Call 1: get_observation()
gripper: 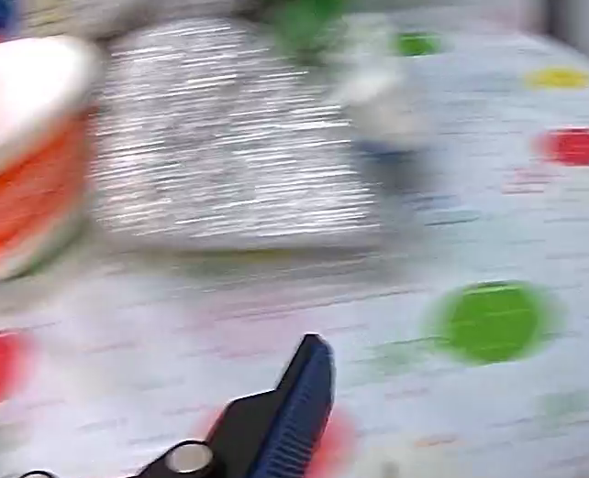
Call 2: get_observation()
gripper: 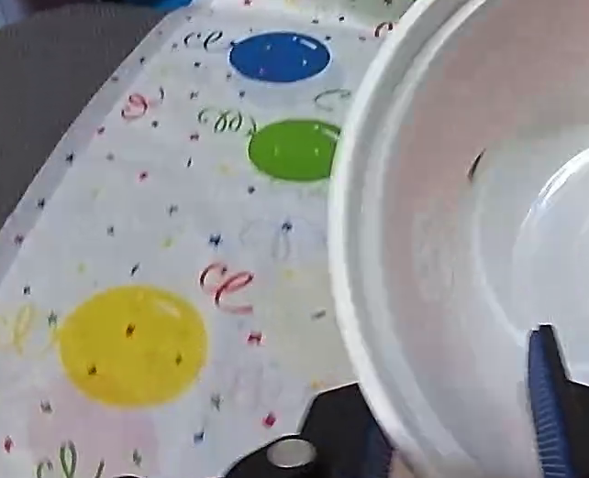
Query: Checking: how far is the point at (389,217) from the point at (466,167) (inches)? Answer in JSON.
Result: {"value_in": 1.2}
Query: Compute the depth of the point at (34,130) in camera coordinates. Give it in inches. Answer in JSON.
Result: {"value_in": 9.7}
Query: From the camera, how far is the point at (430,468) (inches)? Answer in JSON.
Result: {"value_in": 3.6}
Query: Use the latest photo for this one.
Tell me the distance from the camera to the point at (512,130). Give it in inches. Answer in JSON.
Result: {"value_in": 5.1}
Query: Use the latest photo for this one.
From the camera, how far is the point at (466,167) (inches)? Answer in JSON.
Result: {"value_in": 5.1}
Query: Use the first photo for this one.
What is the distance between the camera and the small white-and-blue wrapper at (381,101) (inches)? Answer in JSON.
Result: {"value_in": 10.2}
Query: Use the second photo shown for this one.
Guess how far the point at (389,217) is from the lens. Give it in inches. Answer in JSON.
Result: {"value_in": 4.5}
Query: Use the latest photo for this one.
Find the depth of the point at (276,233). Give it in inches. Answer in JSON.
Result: {"value_in": 7.9}
